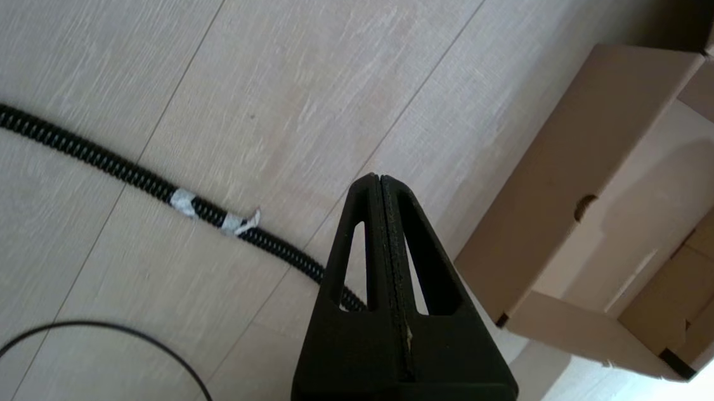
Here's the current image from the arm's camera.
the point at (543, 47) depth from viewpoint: 43 centimeters
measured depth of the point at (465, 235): 52 centimeters
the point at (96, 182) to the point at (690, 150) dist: 68 centimeters
